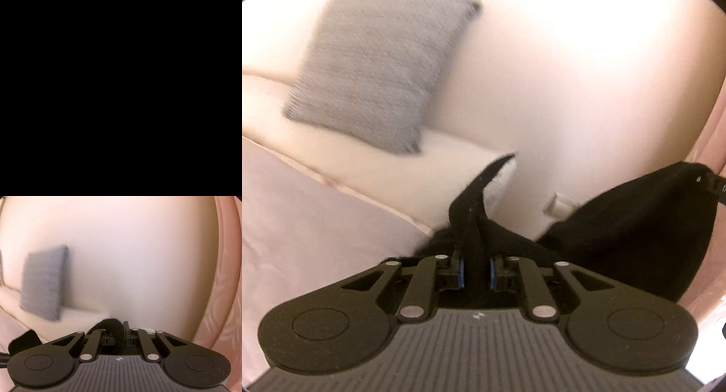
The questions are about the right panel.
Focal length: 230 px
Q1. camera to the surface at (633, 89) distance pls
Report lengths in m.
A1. ~0.453 m.

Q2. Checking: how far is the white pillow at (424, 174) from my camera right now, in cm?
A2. ~46.2 cm.

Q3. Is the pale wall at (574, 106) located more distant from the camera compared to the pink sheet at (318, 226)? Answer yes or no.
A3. Yes.

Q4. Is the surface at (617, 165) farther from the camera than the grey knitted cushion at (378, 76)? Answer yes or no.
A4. Yes.

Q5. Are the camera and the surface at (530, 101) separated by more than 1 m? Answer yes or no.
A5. No.

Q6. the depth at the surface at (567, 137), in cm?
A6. ~56.4 cm.

